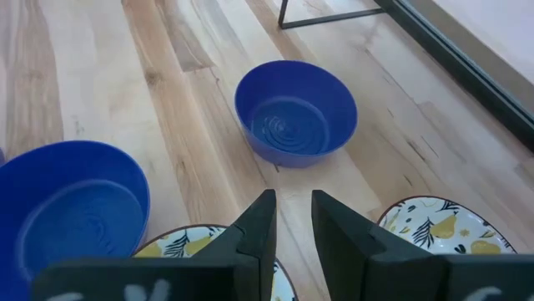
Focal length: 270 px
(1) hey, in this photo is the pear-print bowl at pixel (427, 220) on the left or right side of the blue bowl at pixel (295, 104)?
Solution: right
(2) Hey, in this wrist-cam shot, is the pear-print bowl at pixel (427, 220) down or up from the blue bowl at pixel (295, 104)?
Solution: down
